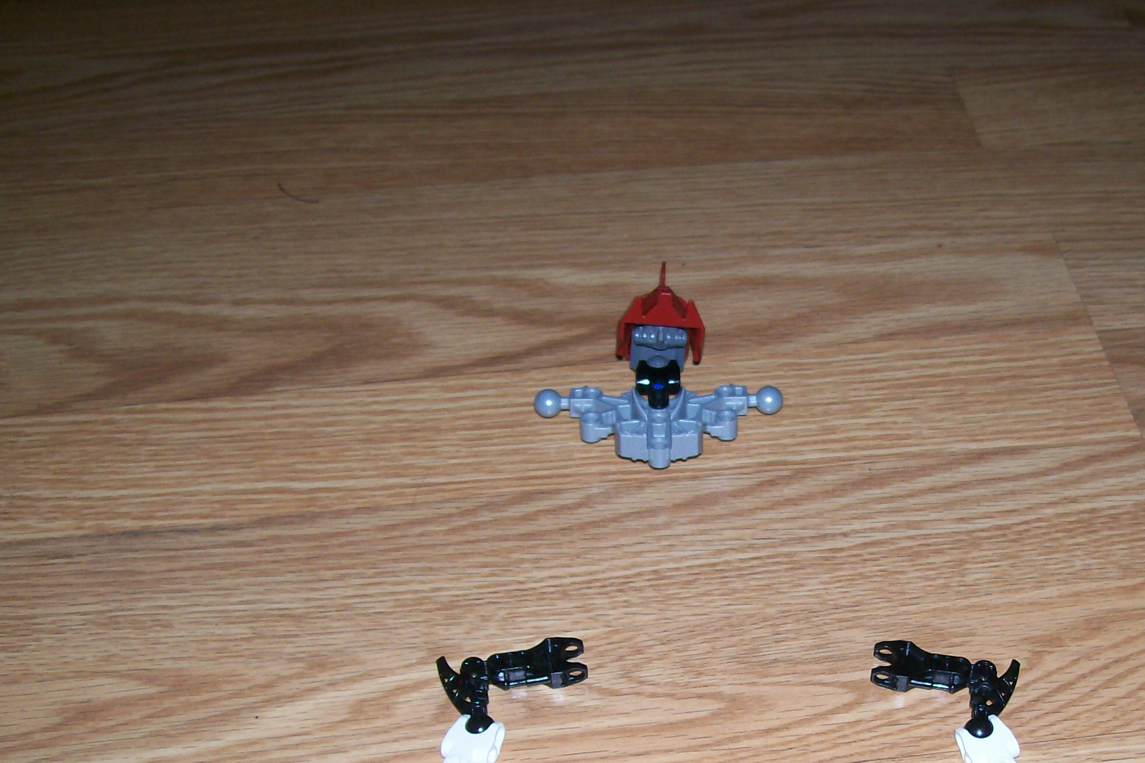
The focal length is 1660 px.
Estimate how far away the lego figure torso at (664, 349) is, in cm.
63.8
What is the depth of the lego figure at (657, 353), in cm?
63.8
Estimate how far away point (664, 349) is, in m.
0.62
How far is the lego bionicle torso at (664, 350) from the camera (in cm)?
63.8
